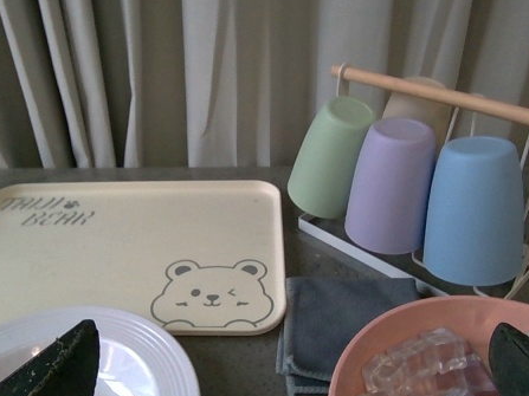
my fingertips and the grey cloth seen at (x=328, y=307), less than 20 cm apart?
No.
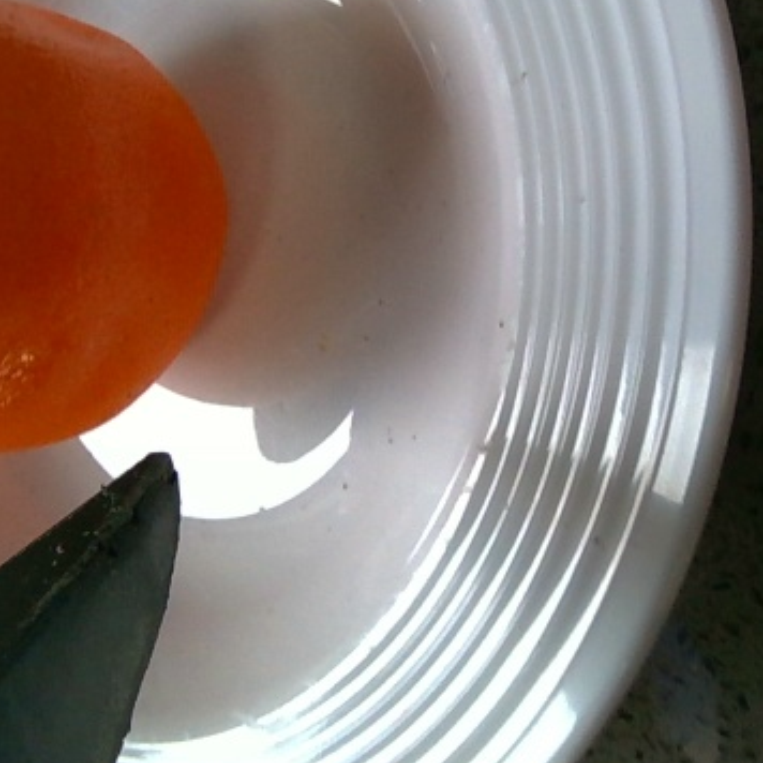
my fingertips and the orange, less than 10 cm apart?
Yes.
